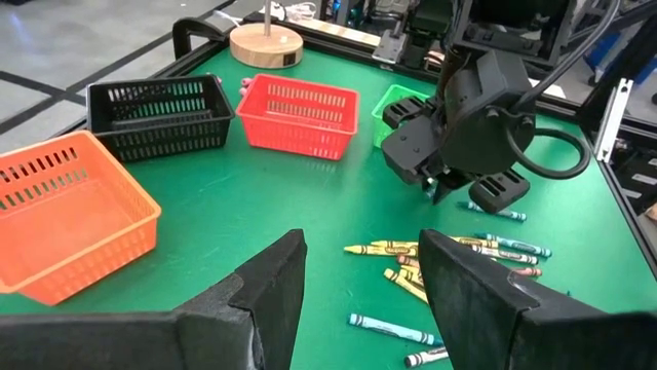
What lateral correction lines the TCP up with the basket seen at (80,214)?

Left: 265 millimetres

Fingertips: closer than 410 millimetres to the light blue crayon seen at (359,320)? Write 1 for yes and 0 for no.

1

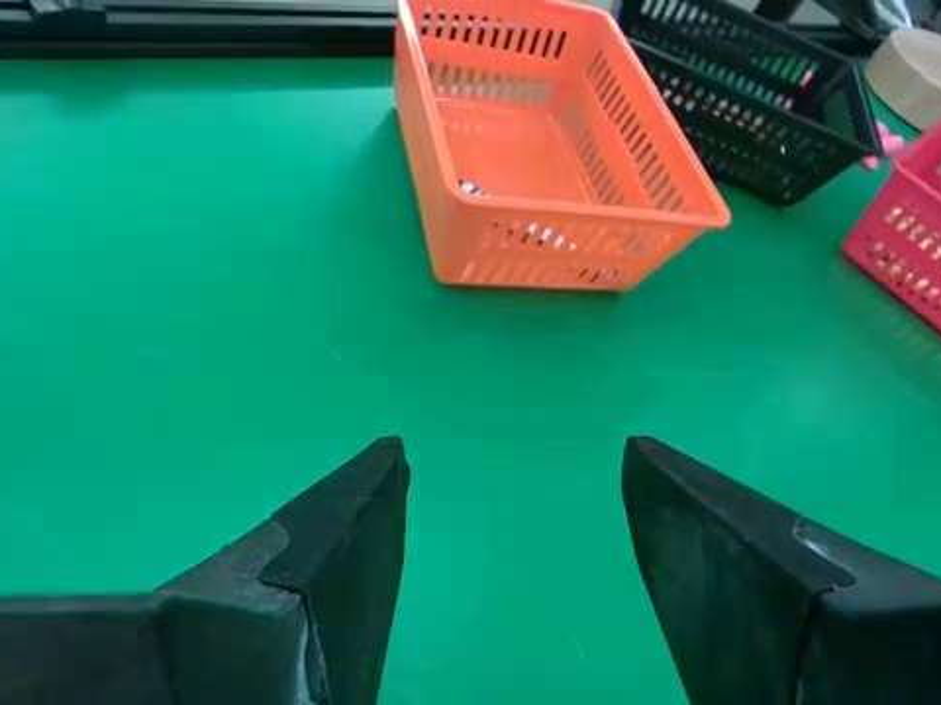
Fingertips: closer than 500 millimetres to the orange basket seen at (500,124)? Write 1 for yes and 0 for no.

1

